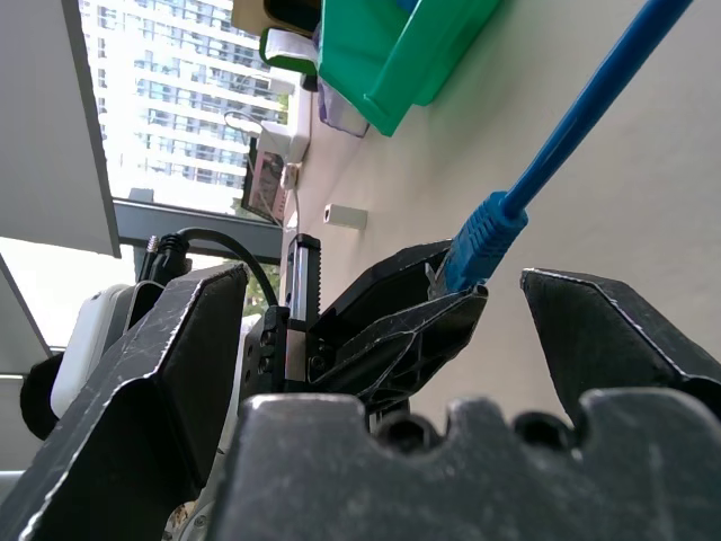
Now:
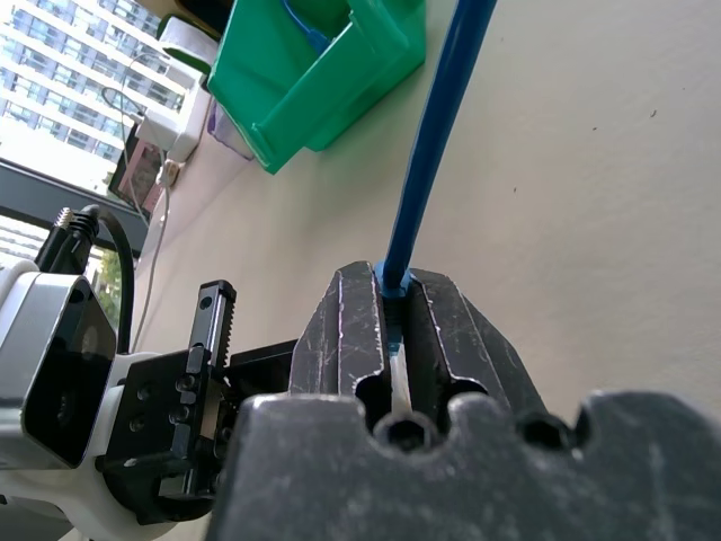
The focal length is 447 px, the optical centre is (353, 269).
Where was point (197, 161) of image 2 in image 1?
[312, 157]
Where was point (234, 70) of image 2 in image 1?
[336, 52]
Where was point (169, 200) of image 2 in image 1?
[297, 198]
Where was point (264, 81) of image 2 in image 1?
[364, 55]
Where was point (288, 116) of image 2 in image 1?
[395, 77]
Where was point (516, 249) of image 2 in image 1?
[656, 119]
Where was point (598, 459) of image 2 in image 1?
on the gripper
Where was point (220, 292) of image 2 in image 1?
moved
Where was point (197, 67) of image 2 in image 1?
[298, 67]
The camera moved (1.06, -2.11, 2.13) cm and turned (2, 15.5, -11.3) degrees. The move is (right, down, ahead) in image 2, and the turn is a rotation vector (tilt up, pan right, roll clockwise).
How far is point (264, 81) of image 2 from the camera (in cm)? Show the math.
Match in image 1: (364, 55)
Lens distortion: small
Corrected for the turn = (364, 55) rotated by (-2, -15.5, 11.3) degrees = (284, 65)
Disparity in x = 284 - 264 = 20 px
Pixels from centre = 284 - 353 = -69 px
Depth = (focal length × move right - pixels from centre × move ahead) / disparity = (447 × 1.06 - (-69) × 2.13) / 20 = (473.82 - (-146.97)) / 20 = 620.79 / 20 = 31.0 cm
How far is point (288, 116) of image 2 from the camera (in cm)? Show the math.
Match in image 1: (395, 77)
Lens distortion: small
Corrected for the turn = (395, 77) rotated by (-2, -15.5, 11.3) degrees = (309, 95)
Disparity in x = 309 - 288 = 21 px
Pixels from centre = 309 - 353 = -44 px
Depth = (focal length × move right - pixels from centre × move ahead) / disparity = (447 × 1.06 - (-44) × 2.13) / 21 = (473.82 - (-93.72)) / 21 = 567.54 / 21 = 27.0 cm
